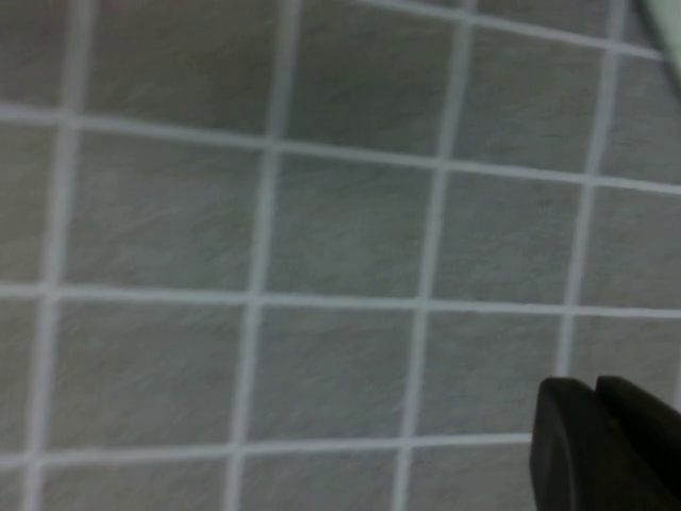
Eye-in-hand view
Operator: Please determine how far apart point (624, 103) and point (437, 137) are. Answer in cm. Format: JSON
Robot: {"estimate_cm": 6.6}
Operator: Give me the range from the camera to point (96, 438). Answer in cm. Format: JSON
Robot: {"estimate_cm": 17.0}
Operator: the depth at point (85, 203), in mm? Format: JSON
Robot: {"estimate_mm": 165}
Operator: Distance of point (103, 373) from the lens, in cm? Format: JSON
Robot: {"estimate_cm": 16.9}
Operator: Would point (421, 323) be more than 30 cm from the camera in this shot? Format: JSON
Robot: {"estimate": false}
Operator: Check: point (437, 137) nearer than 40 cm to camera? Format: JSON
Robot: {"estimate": true}
